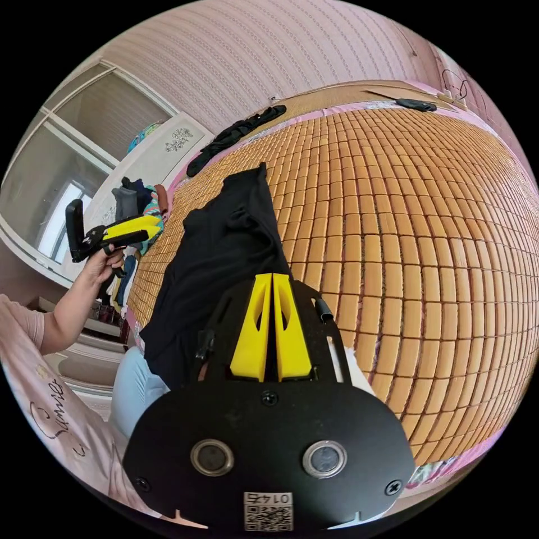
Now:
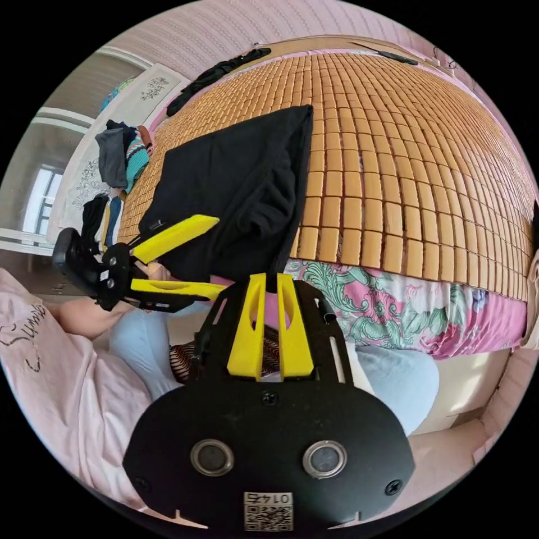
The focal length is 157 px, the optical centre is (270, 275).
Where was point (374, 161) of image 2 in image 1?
[391, 356]
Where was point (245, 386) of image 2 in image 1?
on the gripper
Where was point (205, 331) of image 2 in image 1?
on the gripper
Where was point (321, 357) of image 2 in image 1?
on the gripper
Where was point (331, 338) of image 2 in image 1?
on the gripper
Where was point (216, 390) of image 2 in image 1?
on the gripper
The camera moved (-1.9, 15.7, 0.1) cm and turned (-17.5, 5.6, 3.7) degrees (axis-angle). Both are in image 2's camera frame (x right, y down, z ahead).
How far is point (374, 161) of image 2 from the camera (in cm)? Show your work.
Match in image 1: (391, 356)
Lens distortion: too large to triangulate
Estimated depth ≈ 12.7 cm
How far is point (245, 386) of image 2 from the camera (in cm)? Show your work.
Match in image 1: it moves with the camera, so can't triangulate
Estimated depth ≈ 4.7 cm
